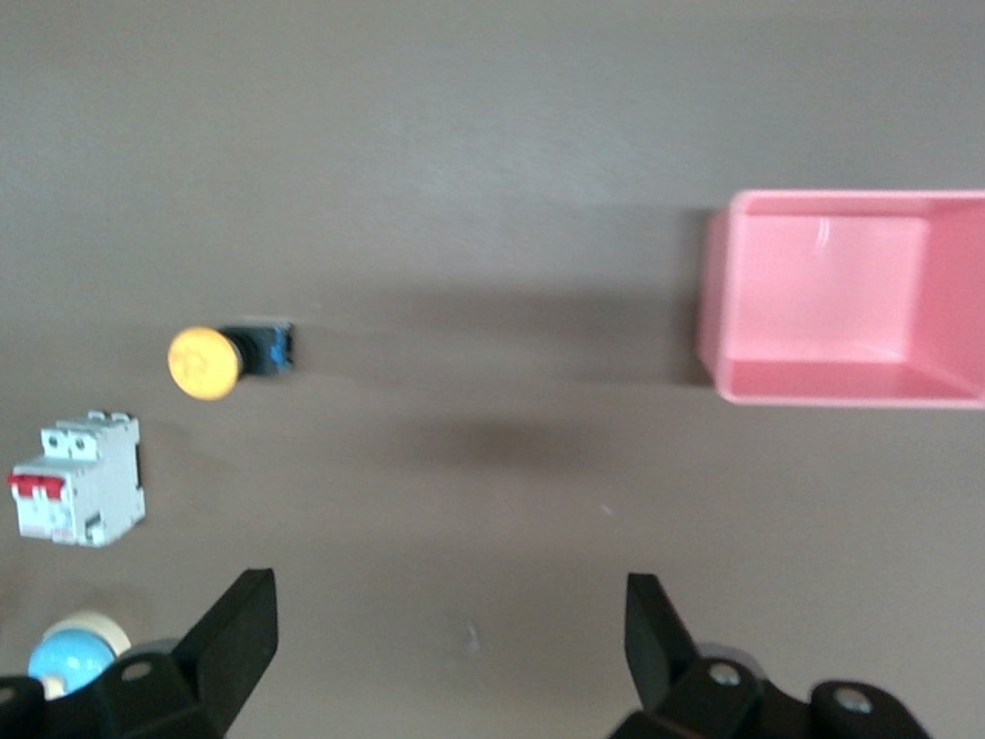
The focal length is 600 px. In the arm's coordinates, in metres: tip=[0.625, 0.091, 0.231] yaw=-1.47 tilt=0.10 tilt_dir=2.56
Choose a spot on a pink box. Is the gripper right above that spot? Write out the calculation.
Pink box: pixel (716, 314)
Spot straight below the gripper: (498, 393)
Offset right in the picture ≈ 0.126 m
Offset up in the picture ≈ 0.056 m
Picture right, in the arm's axes = (cos(yaw), sin(yaw)) = (cos(-1.47), sin(-1.47)) = (0.101, -0.995)
Picture up, in the arm's axes = (-sin(yaw), cos(yaw)) = (0.995, 0.101)
Move = offset right · picture right + offset up · picture up = 0.126 · (0.101, -0.995) + 0.056 · (0.995, 0.101) = (0.068, -0.120) m
New position = tip + move = (0.625, 0.091) + (0.068, -0.120) = (0.693, -0.029) m
Distance to move = √(0.068² + (-0.120)²) = 0.138 m
Lined up (within 0.02 m)? 0.138 ≥ 0.02, so no
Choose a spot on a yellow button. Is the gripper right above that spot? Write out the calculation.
Yellow button: pixel (203, 361)
Spot straight below the gripper: (498, 393)
Offset right in the picture ≈ -0.154 m
Offset up in the picture ≈ 0.036 m
Picture right, in the arm's axes = (cos(yaw), sin(yaw)) = (cos(-1.47), sin(-1.47)) = (0.101, -0.995)
Picture up, in the arm's axes = (-sin(yaw), cos(yaw)) = (0.995, 0.101)
Move = offset right · picture right + offset up · picture up = -0.154 · (0.101, -0.995) + 0.036 · (0.995, 0.101) = (0.020, 0.157) m
New position = tip + move = (0.625, 0.091) + (0.020, 0.157) = (0.645, 0.248) m
Distance to move = √(0.020² + 0.157²) = 0.158 m
Lined up (within 0.02 m)? 0.158 ≥ 0.02, so no
